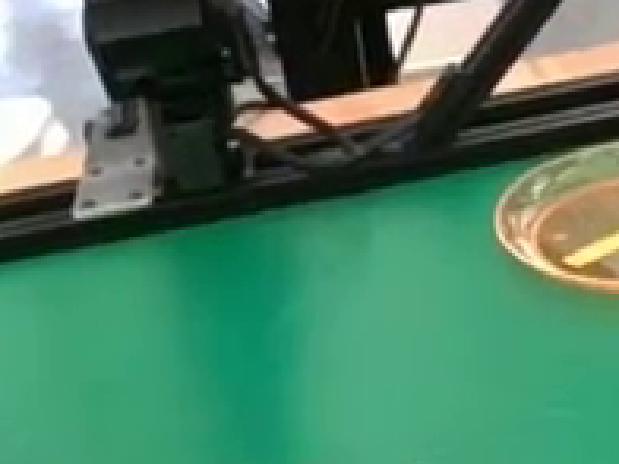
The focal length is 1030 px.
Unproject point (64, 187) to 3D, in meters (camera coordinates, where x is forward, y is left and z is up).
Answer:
(0.681, 0.163, 0.028)

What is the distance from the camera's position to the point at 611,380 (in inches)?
16.80

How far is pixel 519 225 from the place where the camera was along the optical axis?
54.2cm

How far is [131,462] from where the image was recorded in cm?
43.1

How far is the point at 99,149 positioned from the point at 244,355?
10.54 inches

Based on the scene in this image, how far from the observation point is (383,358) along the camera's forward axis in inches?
18.44

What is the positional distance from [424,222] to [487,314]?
104 mm

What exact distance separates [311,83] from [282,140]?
0.285m

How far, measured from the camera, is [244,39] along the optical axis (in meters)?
0.621

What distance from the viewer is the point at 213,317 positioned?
0.526 m

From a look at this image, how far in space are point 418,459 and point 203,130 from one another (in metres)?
0.295

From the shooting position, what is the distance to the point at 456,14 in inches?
36.77

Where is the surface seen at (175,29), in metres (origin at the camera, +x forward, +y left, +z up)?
(0.590, 0.076, 0.112)

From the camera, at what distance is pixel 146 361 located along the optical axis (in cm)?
49.9

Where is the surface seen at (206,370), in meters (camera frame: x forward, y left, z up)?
(0.484, 0.050, -0.067)

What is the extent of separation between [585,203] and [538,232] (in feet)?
0.118

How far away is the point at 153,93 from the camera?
638 mm
